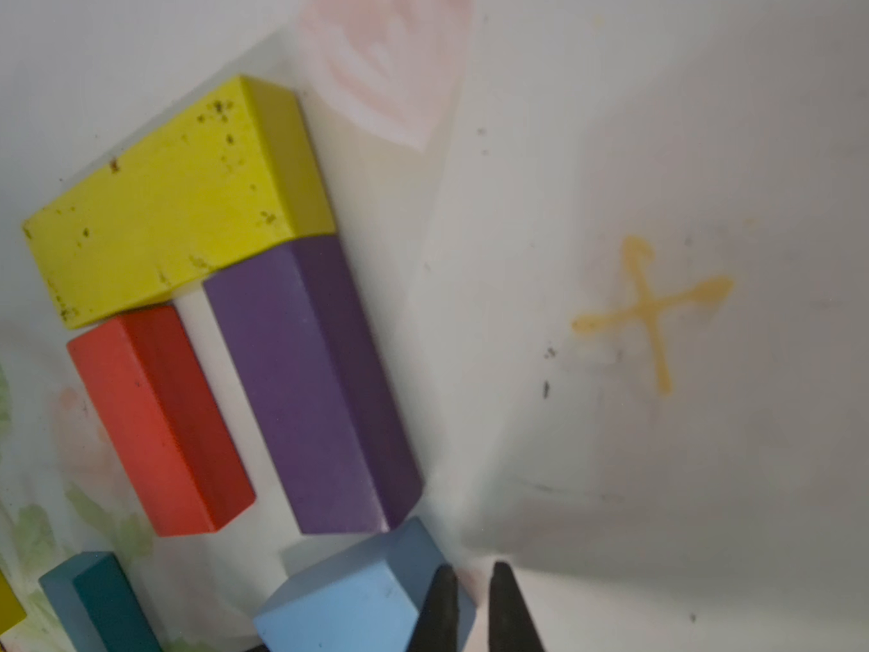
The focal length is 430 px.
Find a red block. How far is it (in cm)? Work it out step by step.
Pixel: (134, 357)
Endpoints: (115, 316), (216, 530)
Span in pixels = √((216 − 115)² + (530 − 316)²) = 237 px
True span ≈ 6.0 cm
Depth = focal length × true span / span in pixels = 430 × 6.0 / 237 = 10.9 cm
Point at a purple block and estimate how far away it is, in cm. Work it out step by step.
Pixel: (284, 298)
Endpoints: (267, 250), (364, 531)
Span in pixels = √((364 − 267)² + (531 − 250)²) = 297 px
True span ≈ 6.0 cm
Depth = focal length × true span / span in pixels = 430 × 6.0 / 297 = 8.7 cm
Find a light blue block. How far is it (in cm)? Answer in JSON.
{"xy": [335, 624], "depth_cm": 11.0}
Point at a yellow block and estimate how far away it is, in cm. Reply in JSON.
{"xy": [215, 189], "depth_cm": 8.8}
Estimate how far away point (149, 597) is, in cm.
17.4
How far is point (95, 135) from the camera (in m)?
0.117
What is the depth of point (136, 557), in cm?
17.0
